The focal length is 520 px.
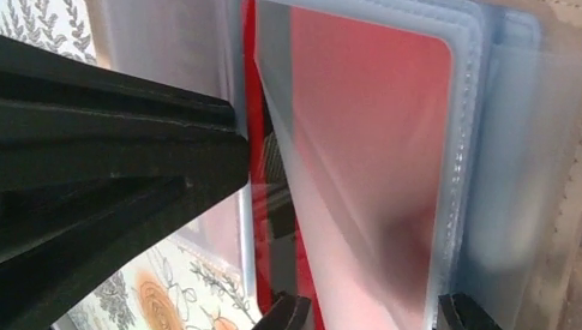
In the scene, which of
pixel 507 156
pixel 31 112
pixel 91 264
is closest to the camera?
pixel 507 156

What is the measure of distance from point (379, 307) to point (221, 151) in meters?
0.05

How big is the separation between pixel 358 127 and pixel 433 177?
0.70 inches

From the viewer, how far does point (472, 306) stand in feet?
0.27

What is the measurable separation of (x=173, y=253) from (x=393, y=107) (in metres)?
0.14

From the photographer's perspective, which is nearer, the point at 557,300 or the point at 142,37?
the point at 557,300

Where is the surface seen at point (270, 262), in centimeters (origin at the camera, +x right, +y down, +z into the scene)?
(-0.5, 2.4, 13.3)

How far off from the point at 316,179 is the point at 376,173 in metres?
0.02

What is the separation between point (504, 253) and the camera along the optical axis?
0.08m

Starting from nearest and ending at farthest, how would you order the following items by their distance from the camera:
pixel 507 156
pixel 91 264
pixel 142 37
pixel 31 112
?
pixel 507 156 < pixel 31 112 < pixel 91 264 < pixel 142 37

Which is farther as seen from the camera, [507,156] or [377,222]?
[377,222]

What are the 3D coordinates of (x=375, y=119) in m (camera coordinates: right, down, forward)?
(0.016, -0.008, 0.093)

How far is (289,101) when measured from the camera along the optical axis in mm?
109

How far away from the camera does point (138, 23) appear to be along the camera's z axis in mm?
159

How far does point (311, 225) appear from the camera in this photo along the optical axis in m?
0.12

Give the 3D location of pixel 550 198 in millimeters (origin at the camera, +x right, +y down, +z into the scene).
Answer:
(41, 5, 76)

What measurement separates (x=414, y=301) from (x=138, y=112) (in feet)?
0.24

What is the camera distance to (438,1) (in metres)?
0.08

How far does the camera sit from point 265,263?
13.4 cm

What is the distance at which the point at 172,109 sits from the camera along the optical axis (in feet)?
0.41

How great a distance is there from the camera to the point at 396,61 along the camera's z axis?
8.6 cm

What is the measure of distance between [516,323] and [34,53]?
109 millimetres
